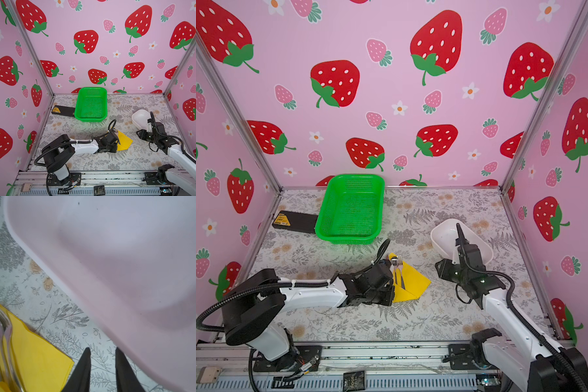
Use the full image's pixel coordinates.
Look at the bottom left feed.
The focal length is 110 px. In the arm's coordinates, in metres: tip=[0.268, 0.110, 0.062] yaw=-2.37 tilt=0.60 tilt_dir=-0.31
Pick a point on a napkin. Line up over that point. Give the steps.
Napkin: pixel (36, 357)
Going straight down, the gripper lands at: (113, 336)
Gap right in the image ≈ -0.126 m
Gap up in the image ≈ -0.043 m
Image right, in the arm's axes = (cos(yaw), sin(yaw)) = (cos(-2.37), sin(-2.37)) = (-0.717, -0.697)
Image up, in the arm's axes = (-sin(yaw), cos(yaw)) = (0.697, -0.717)
Move = gap right × image right + gap up × image up = -0.126 × (-0.717, -0.697) + (-0.043) × (0.697, -0.717) = (0.060, 0.119) m
Target = tip + move = (0.268, 0.110) + (0.060, 0.119) = (0.328, 0.229) m
Length of the move = √(0.060² + 0.119²) = 0.133 m
Lined up already (within 0.02 m)? 0.133 ≥ 0.02, so no
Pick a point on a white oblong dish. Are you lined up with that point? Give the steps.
White oblong dish: pixel (134, 264)
Going straight down, the gripper lands at: (113, 336)
Gap right in the image ≈ 0.026 m
Gap up in the image ≈ 0.083 m
Image right, in the arm's axes = (cos(yaw), sin(yaw)) = (cos(-2.37), sin(-2.37)) = (-0.717, -0.697)
Image up, in the arm's axes = (-sin(yaw), cos(yaw)) = (0.697, -0.717)
Move = gap right × image right + gap up × image up = 0.026 × (-0.717, -0.697) + 0.083 × (0.697, -0.717) = (0.039, -0.078) m
Target = tip + move = (0.268, 0.110) + (0.039, -0.078) = (0.307, 0.032) m
Length of the move = √(0.039² + (-0.078)²) = 0.087 m
Lined up (within 0.02 m)? 0.087 ≥ 0.02, so no
